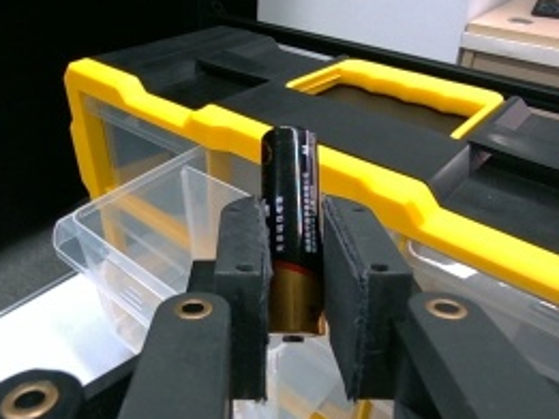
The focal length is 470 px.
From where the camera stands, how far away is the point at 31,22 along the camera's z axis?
48.61 inches

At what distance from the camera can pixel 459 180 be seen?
20.9 centimetres

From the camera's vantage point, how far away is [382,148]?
218 millimetres

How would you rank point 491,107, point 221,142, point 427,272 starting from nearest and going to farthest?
1. point 427,272
2. point 221,142
3. point 491,107

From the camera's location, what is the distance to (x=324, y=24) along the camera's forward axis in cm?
138.9

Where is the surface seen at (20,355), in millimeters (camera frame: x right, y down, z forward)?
(-276, 157, 478)

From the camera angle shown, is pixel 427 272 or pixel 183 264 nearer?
pixel 427 272

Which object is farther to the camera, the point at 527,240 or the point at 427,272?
the point at 427,272

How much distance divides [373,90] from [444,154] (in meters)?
0.116

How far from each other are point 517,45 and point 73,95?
1130mm

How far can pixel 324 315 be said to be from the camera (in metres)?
0.105

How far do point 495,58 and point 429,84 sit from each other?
1.052 metres

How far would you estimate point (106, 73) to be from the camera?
0.964 ft

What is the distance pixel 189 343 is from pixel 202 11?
1396 mm

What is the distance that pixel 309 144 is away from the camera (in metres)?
0.132

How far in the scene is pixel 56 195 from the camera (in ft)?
5.191

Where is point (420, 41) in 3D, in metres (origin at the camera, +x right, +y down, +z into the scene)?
(0.377, -0.451, 1.264)
